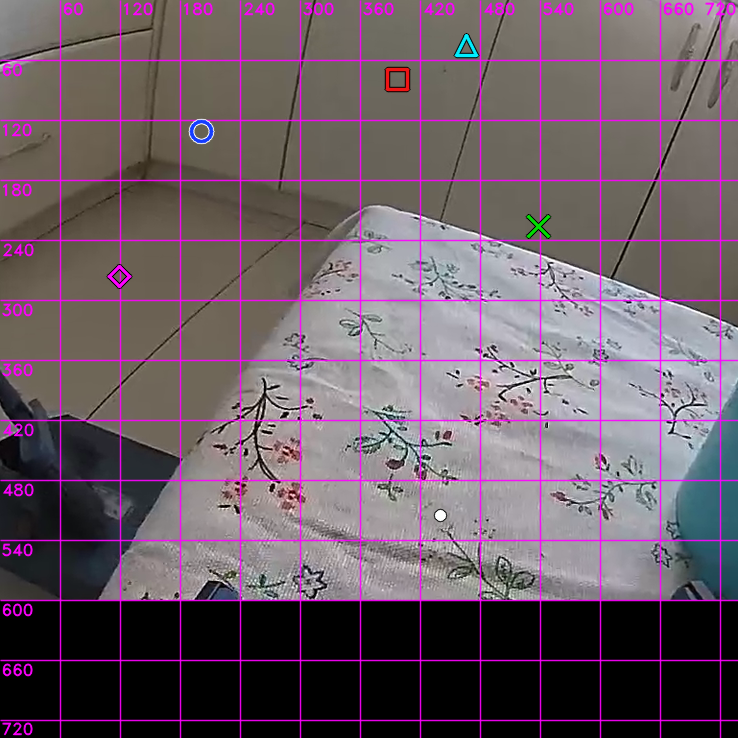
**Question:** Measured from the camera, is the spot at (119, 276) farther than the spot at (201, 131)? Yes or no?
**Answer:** no

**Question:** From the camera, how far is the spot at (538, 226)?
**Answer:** ~116.1 cm

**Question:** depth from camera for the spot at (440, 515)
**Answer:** ~18.1 cm

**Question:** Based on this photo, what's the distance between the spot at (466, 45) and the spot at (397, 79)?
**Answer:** ~15.2 cm

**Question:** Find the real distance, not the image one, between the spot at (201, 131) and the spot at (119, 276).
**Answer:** ~42.7 cm

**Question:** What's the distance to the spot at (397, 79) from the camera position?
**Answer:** ~112.4 cm

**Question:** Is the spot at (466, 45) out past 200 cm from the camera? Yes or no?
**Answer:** no

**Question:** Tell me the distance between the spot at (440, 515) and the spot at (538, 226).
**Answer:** ~105.3 cm

